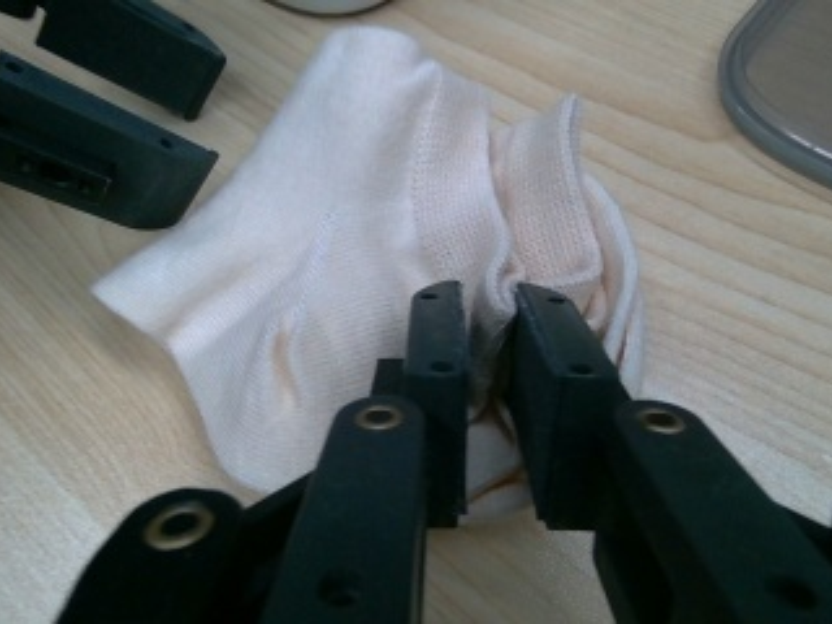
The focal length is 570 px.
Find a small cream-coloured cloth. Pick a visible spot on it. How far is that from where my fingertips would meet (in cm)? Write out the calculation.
Where the fingertips would meet: pixel (485, 344), depth: about 11.2 cm
Small cream-coloured cloth: pixel (386, 198), depth: about 10.6 cm
Ahead = object depth - fingertip depth = 10.6 - 11.2 = -0.6 cm
Right of the fingertips: about -1.9 cm
Down from the fingertips: about -2.8 cm
Total distance = sqrt(ahead^2 + right^2 + down^2) = sqrt((-0.6)^2 + (-1.9)^2 + (-2.8)^2) = 3.4 cm
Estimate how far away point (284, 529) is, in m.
0.061
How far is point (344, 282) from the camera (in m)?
0.099
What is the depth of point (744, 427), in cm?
11.4
